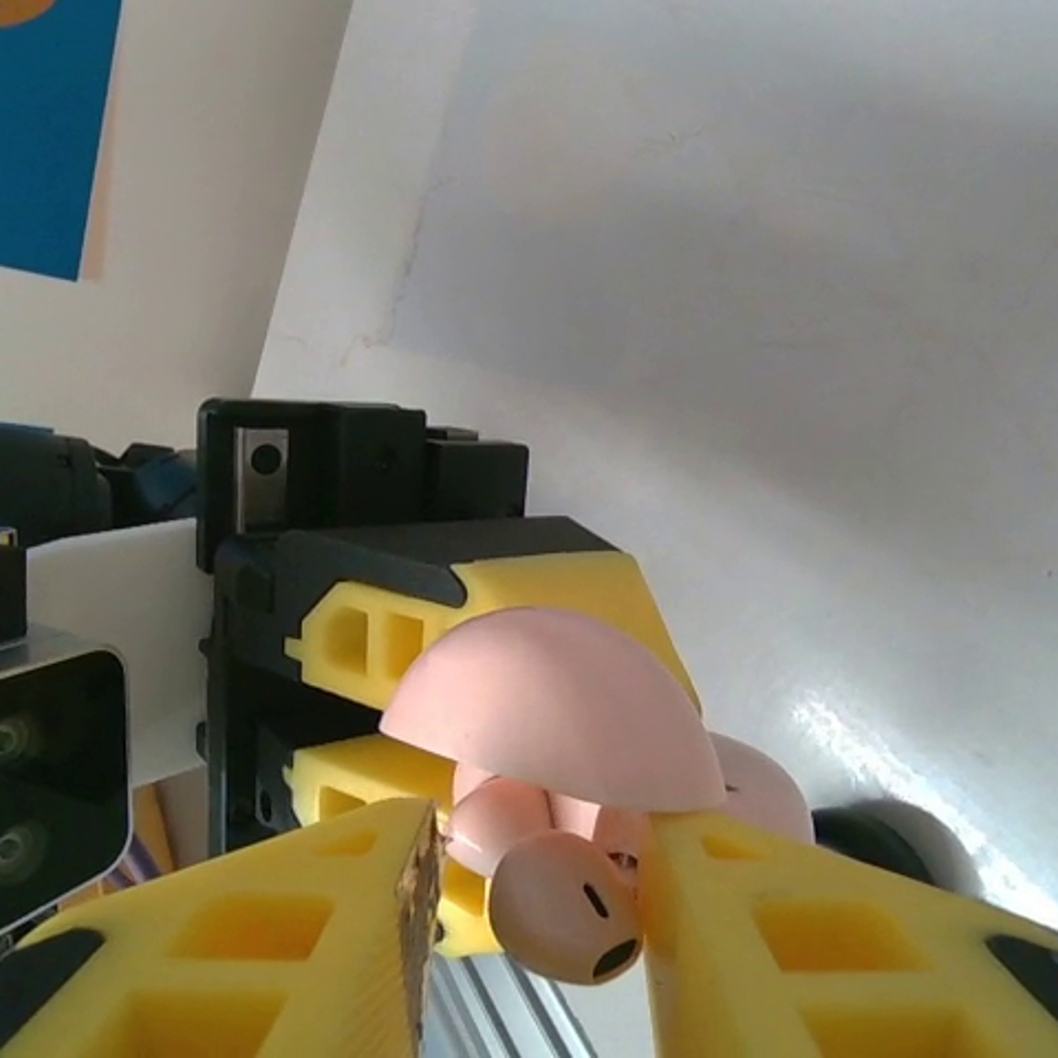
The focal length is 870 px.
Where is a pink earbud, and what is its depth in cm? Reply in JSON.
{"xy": [563, 913], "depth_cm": 8.7}
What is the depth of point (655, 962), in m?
0.084
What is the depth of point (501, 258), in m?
0.406
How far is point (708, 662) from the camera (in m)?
0.288
